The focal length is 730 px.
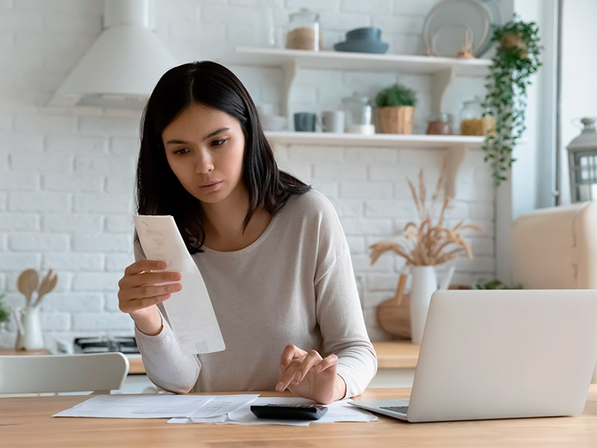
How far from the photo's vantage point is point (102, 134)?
3.13m

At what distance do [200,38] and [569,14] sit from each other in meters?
1.66

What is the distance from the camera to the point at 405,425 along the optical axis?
1.12 metres

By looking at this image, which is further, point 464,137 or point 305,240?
point 464,137

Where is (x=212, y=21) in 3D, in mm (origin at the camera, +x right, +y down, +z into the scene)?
(-374, -879, 3188)

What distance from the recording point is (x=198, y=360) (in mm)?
1657

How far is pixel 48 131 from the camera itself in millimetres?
3080

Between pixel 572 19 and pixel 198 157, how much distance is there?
2418 mm

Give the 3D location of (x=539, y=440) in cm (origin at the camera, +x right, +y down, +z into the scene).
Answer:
(34, 31, 105)

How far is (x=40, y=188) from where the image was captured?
3.06 m

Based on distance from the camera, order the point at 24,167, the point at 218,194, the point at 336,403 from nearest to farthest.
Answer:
the point at 336,403 → the point at 218,194 → the point at 24,167

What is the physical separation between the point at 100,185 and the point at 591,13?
2.31m

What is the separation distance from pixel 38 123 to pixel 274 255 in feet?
5.94

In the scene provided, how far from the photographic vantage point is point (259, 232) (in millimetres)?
1717

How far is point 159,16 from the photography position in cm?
316

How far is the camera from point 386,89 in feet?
10.6

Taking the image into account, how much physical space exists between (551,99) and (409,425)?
2.58 m

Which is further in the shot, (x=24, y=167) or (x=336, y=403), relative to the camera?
(x=24, y=167)

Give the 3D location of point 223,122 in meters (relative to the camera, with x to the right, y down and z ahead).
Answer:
(-0.16, -0.22, 1.57)

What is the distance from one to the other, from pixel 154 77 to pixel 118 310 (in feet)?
3.28

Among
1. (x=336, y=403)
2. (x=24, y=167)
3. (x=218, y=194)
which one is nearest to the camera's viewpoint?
(x=336, y=403)

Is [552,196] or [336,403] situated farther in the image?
[552,196]

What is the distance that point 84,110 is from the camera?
3109 mm
